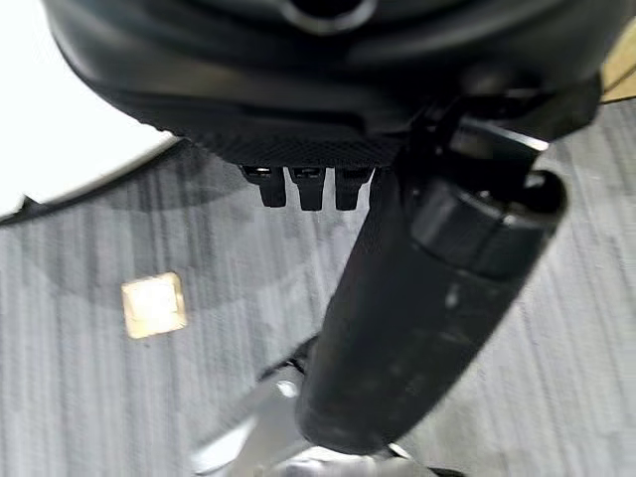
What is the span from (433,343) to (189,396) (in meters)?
0.687

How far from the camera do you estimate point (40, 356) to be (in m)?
0.642

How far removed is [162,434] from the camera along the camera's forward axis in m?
0.607

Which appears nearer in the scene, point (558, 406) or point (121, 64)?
point (121, 64)

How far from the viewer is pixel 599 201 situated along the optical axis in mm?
639

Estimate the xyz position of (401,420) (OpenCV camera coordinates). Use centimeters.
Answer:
(2.0, 4.9, 8.7)

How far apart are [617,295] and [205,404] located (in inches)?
33.65

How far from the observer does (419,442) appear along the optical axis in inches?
22.31

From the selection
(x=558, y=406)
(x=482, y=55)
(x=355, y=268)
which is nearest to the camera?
(x=482, y=55)

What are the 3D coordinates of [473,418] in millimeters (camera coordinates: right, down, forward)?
(266, 318, 573)

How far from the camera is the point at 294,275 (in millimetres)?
639

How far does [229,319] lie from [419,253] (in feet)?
2.088

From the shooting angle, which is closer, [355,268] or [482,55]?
[482,55]

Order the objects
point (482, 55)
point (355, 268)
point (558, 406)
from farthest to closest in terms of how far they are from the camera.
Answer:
1. point (558, 406)
2. point (355, 268)
3. point (482, 55)

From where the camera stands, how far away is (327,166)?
0.247ft

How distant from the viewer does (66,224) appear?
686 millimetres

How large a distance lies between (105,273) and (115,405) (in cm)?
27.6

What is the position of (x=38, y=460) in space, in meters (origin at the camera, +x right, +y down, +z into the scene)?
(-0.609, 0.436, 0.611)

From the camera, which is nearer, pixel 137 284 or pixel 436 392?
pixel 436 392

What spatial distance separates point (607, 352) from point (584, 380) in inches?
2.85

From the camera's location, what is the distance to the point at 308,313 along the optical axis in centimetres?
62.4

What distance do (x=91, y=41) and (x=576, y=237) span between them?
0.796 metres

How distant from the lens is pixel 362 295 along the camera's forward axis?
0.072 meters
